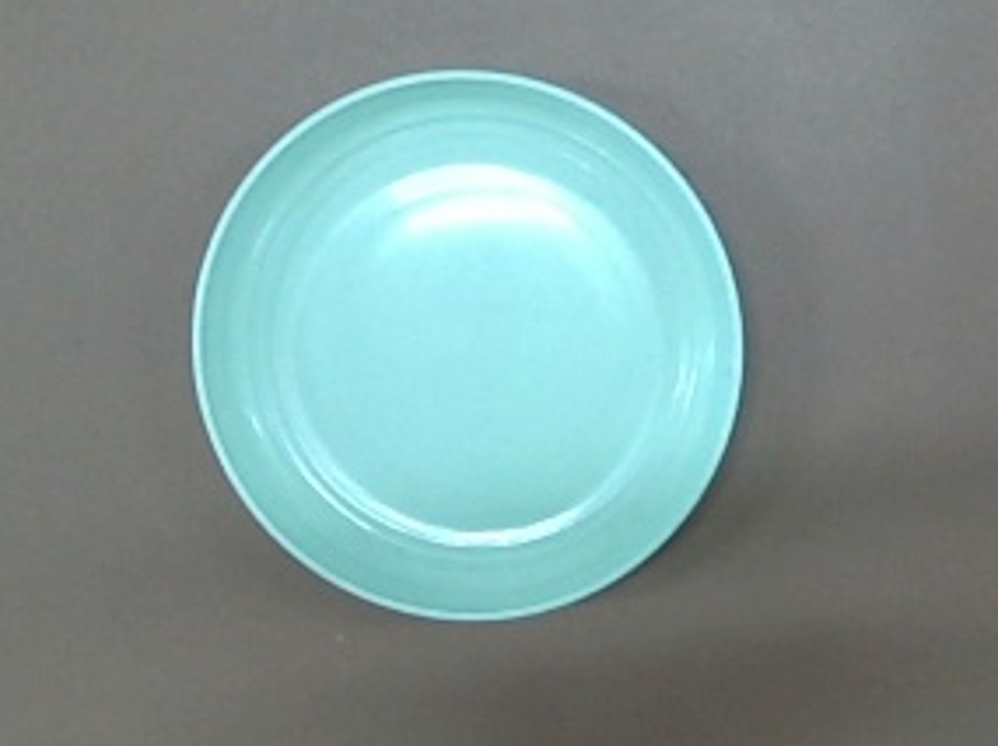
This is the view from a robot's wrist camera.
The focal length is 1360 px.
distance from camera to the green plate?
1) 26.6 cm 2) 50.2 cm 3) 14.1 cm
2
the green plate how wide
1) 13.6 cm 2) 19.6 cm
2
